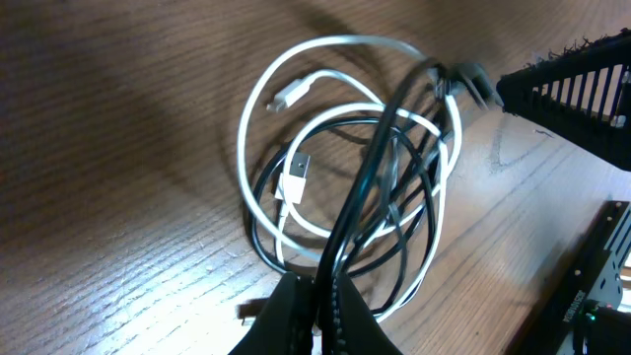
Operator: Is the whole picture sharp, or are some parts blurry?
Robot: Some parts are blurry
Operator: Find how much deeper the surface at x=431, y=319 is than the surface at x=206, y=117 in this image.
Robot: approx. 8.8 cm
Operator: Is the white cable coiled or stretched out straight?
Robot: Coiled
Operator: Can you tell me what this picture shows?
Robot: A bundle of looped white and black cables, with a white USB plug among them, on a brown wood-grain surface, with black gripper parts at the edges of the view.
Operator: What's the depth to the surface at x=502, y=316?
Robot: approx. 29.1 cm
Operator: From this vantage point, how far off is the tabletop at pixel x=108, y=138?
Robot: approx. 12.9 cm
Operator: checking depth order, the surface at x=572, y=260 or the surface at x=47, y=300 nearer the camera?
Robot: the surface at x=47, y=300
